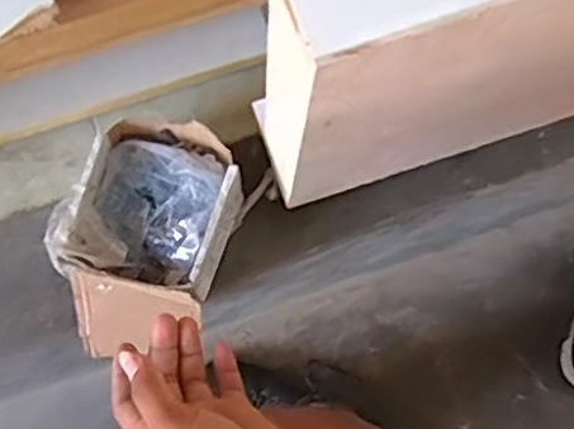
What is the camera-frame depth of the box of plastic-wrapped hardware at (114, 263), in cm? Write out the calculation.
Edge pixels: (143, 122), (143, 350)
Real size across the line of sight ~ 21.4 cm
Apparent size = 350 - 122 = 228 px
Focal length ~ 730 px
Distance = focal length * real size / apparent size = 730 * 21.4 / 228 = 68.5 cm
